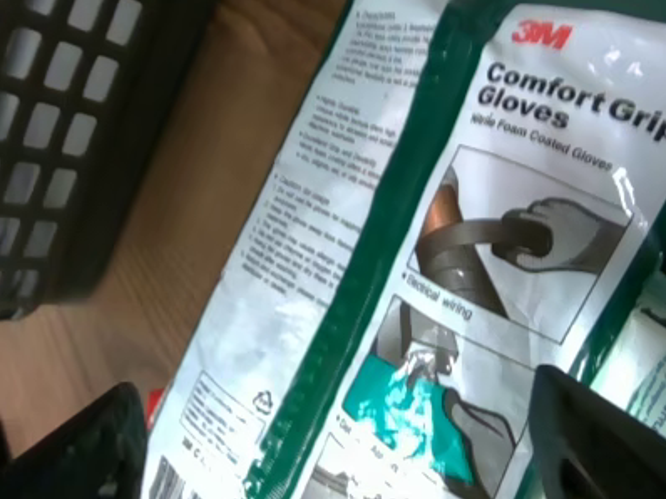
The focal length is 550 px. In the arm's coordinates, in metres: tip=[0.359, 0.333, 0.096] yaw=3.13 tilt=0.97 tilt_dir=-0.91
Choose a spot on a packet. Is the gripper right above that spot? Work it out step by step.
Packet: pixel (537, 82)
Where the gripper would land: (488, 408)
Error right in the image ≈ 0.024 m
Error up in the image ≈ 0.083 m
Image right, in the arm's axes = (cos(yaw), sin(yaw)) = (cos(3.13), sin(3.13)) = (-1.000, 0.012)
Image up, in the arm's axes = (-sin(yaw), cos(yaw)) = (-0.012, -1.000)
Move = error right * image right + error up * image up = 0.024 * (-1.000, 0.012) + 0.083 * (-0.012, -1.000) = (-0.025, -0.083) m
Goal = tip + move = (0.359, 0.333) + (-0.025, -0.083) = (0.334, 0.250) m
Distance to move = sqrt((-0.025)^2 + (-0.083)^2) = 0.087 m
Lined up (within 0.02 m)? 0.087 >= 0.02, so no
